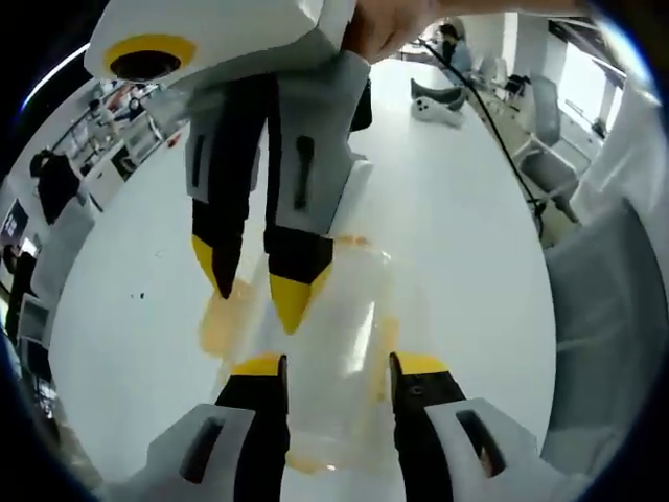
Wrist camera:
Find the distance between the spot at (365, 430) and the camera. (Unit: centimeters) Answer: About 15.2cm.
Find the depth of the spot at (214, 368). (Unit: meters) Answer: The depth is 0.190m.
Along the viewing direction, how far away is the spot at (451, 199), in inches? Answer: 11.6in or so.
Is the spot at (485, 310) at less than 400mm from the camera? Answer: yes
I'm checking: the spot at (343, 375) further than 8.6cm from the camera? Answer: yes
